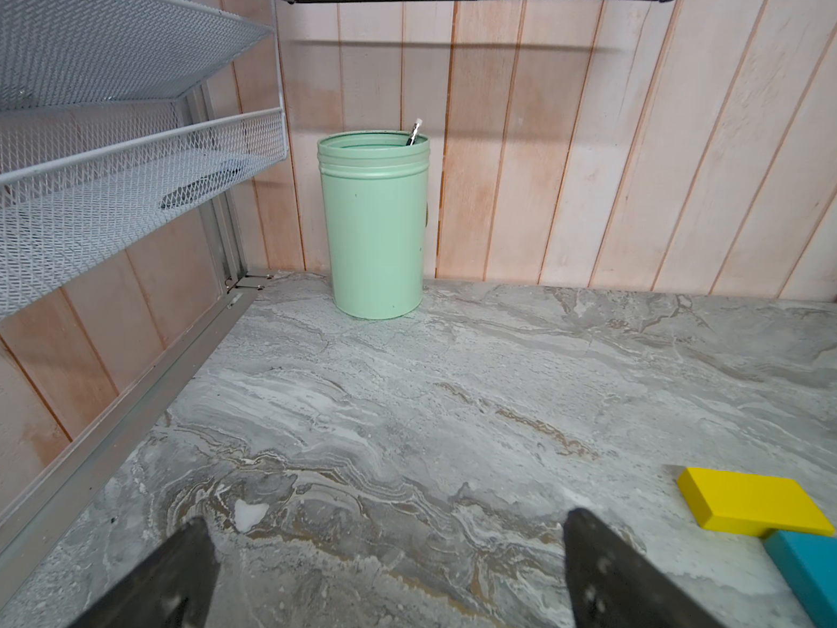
fingertips → the yellow body block	9 inches
